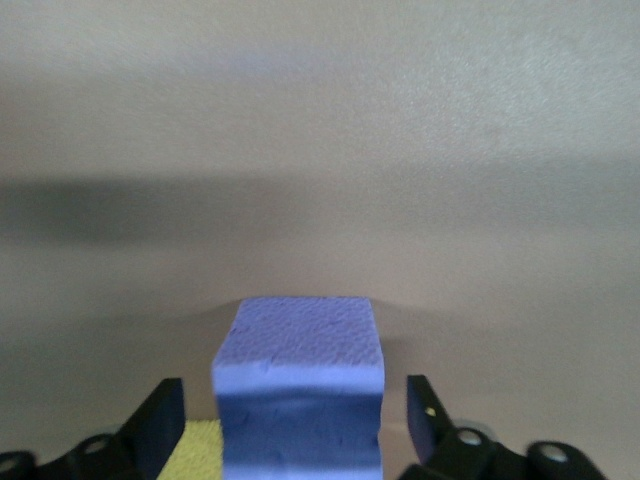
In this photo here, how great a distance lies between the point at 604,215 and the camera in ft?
0.56

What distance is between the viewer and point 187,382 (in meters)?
0.20

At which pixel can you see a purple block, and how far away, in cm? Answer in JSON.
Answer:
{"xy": [299, 386], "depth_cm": 12.7}

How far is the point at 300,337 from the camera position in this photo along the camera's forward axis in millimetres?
146

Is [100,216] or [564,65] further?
[100,216]

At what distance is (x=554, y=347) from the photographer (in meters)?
0.19

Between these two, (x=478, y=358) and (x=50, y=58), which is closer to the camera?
(x=50, y=58)

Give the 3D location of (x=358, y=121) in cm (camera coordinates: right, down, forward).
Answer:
(1.5, -5.1, 16.4)

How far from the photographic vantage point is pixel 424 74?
159 mm

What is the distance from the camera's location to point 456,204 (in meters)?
0.17

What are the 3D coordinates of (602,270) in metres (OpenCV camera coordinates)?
(0.130, 0.013, 0.177)

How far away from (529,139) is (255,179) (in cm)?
11.9

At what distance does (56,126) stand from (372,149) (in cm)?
13.8

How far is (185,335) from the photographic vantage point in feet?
0.62

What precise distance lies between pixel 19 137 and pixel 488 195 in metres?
0.21

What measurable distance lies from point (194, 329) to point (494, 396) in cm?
15.4

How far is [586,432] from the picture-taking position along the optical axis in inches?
7.80
